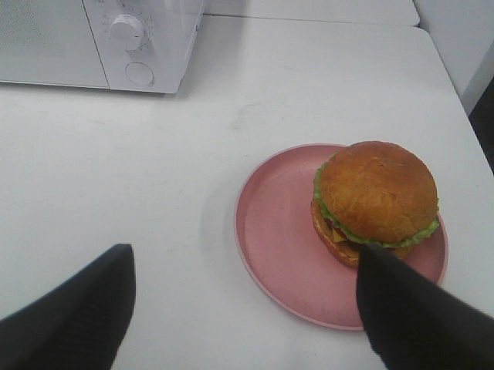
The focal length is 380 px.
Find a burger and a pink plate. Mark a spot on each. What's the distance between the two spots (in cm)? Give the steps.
Burger: pixel (376, 199), depth ≈ 32.6 cm
Pink plate: pixel (277, 239), depth ≈ 39.7 cm
Gap across the image ≈ 9.1 cm
Depth gap = 39.7 - 32.6 = 7.1 cm
Total distance = √(gap across the image² + depth gap²) = √(9.1² + 7.1²) = 11.5 cm
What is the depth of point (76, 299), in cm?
8.3
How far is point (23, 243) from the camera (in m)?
0.395
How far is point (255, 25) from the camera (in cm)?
67.3
